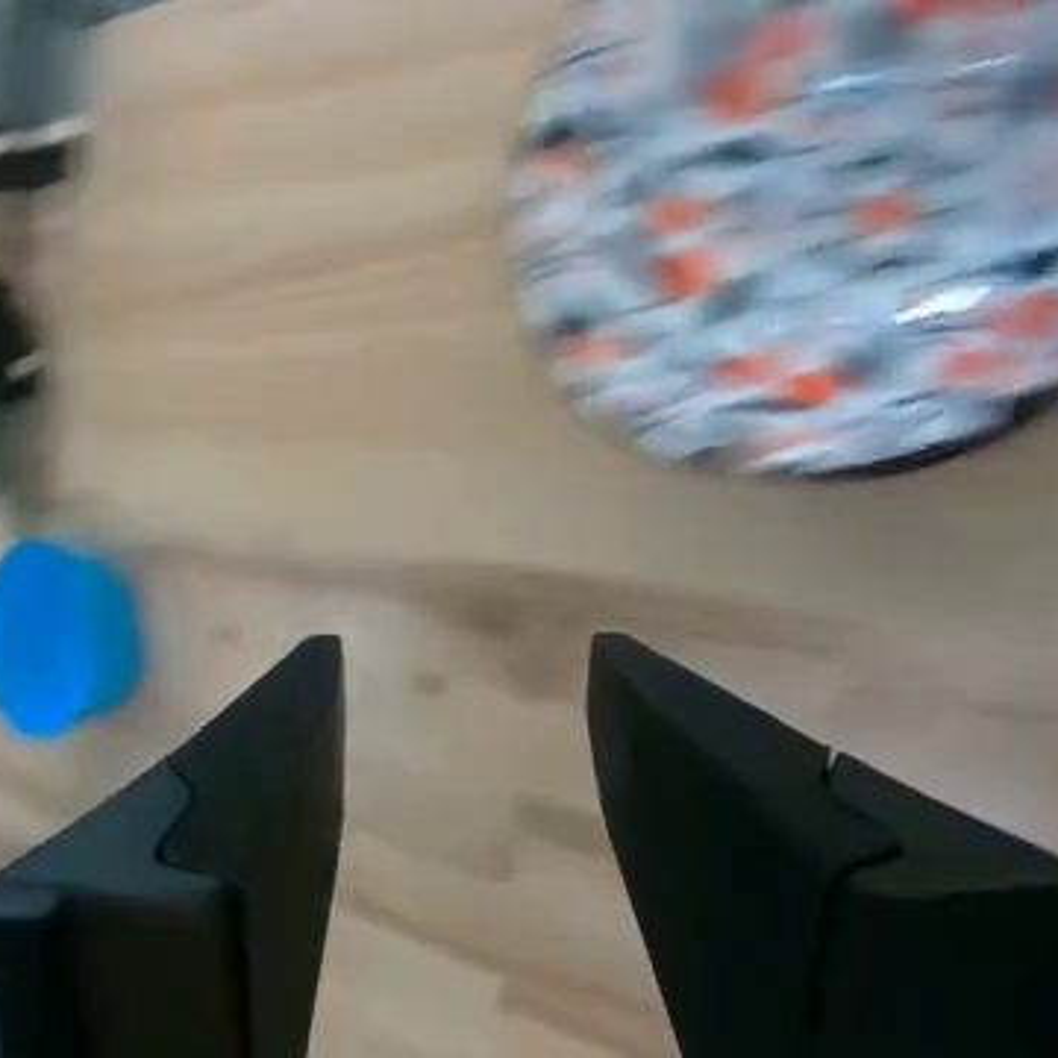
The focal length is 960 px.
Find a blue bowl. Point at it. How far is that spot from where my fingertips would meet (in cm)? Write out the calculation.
Where the fingertips would meet: pixel (494, 686), depth ≈ 10.9 cm
Blue bowl: pixel (60, 615), depth ≈ 57.9 cm
Forward = object depth - fingertip depth = 57.9 - 10.9 = 47.0 cm
Right of the fingertips ≈ -21.8 cm
Down from the fingertips ≈ 3.7 cm
Straight-line distance = √(forward² + right² + down²) = √(47.0² + (-21.8)² + 3.7²) = 51.9 cm
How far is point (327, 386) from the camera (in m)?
0.304
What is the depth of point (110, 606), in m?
0.567
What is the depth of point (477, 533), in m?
0.271
